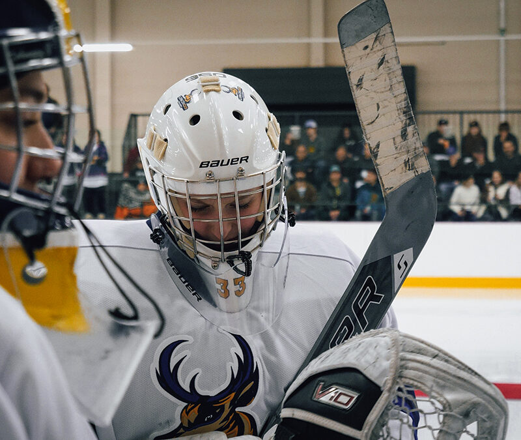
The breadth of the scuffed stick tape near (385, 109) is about 0.08m.
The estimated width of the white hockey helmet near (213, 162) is 0.22m.
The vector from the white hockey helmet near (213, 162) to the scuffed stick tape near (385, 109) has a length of 0.29m.
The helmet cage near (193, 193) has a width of 0.19m.
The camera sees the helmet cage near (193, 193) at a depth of 1.55m.
